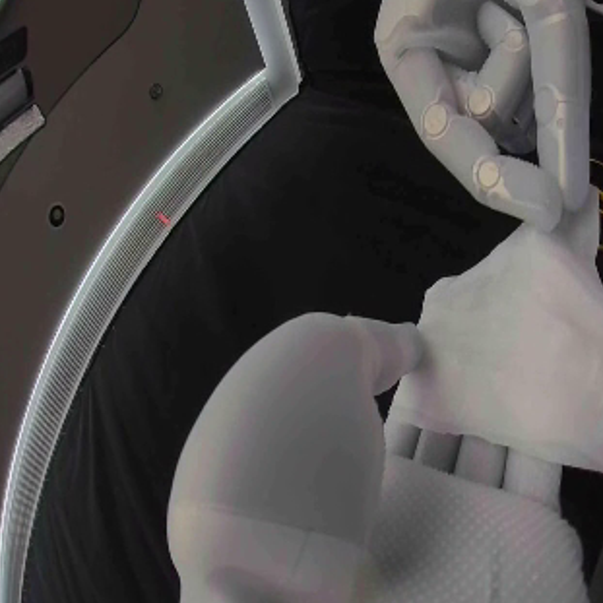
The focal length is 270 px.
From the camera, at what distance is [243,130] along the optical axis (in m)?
1.312

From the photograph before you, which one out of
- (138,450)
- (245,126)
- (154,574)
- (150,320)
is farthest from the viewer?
(245,126)

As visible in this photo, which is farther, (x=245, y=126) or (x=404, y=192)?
(x=245, y=126)

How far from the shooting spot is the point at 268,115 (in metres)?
1.374

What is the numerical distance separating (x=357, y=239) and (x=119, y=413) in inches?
41.13

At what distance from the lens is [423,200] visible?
31.87 inches

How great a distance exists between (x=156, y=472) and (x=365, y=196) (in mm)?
1036

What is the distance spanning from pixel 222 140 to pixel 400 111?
868 millimetres

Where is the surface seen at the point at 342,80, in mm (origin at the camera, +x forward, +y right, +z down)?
(1275, 182, -979)

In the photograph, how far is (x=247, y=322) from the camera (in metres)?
0.849

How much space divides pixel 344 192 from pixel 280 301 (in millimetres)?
401

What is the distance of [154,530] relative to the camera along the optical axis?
2.173 ft

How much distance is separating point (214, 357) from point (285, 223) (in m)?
0.452

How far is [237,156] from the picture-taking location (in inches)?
51.13

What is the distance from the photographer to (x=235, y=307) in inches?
35.10

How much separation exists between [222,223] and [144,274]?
0.443 metres

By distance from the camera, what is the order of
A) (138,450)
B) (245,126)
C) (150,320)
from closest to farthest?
(138,450)
(150,320)
(245,126)

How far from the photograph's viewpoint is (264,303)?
856mm

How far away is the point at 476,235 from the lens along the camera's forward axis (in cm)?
68.9

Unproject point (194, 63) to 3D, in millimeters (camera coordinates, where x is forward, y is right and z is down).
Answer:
(1021, -522, -872)

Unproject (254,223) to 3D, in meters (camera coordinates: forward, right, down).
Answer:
(1.029, -0.185, -0.242)

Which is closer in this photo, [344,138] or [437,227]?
[437,227]

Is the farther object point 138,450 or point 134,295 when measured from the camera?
point 134,295
